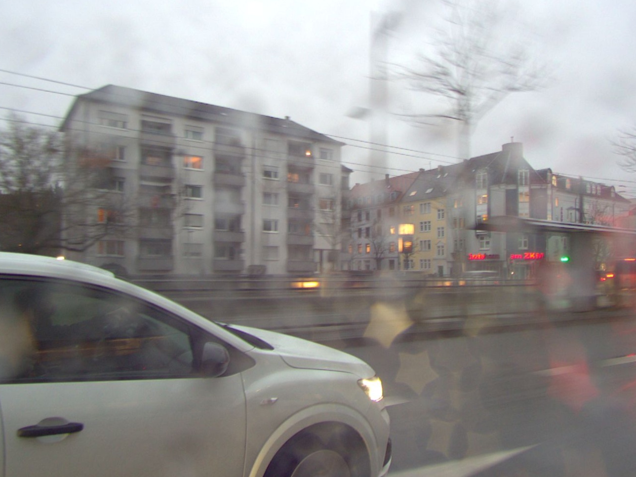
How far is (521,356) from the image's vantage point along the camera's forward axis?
25.8ft

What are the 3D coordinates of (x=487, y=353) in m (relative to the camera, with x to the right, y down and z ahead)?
(2.73, 1.79, 8.02)

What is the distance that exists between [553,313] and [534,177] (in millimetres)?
66007

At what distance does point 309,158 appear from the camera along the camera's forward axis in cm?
5185

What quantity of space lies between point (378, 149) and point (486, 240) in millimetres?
69078

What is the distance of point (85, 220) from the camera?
1543 inches

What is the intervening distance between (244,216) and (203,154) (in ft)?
22.7

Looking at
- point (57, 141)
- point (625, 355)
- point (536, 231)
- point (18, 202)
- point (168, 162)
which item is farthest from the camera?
point (168, 162)

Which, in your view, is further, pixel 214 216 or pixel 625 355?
pixel 214 216

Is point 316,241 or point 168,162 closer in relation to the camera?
point 168,162

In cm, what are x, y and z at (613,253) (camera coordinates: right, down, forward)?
(943, 46, 1619)

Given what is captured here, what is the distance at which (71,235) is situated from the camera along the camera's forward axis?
41913mm

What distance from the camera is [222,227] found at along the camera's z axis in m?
45.7

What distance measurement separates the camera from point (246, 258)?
47718 millimetres

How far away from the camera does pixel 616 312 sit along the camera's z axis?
14713mm

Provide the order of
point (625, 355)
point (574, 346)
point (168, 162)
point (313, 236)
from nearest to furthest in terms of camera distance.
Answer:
1. point (625, 355)
2. point (574, 346)
3. point (168, 162)
4. point (313, 236)

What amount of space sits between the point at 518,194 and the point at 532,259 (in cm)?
6431

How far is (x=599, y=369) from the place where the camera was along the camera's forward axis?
7.02m

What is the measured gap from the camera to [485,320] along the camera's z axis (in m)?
11.3

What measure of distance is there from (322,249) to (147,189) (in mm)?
27985

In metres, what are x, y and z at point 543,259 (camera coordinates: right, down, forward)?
(6.26, 0.59, 13.95)

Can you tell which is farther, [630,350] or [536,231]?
[536,231]

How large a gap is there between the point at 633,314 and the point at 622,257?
329cm
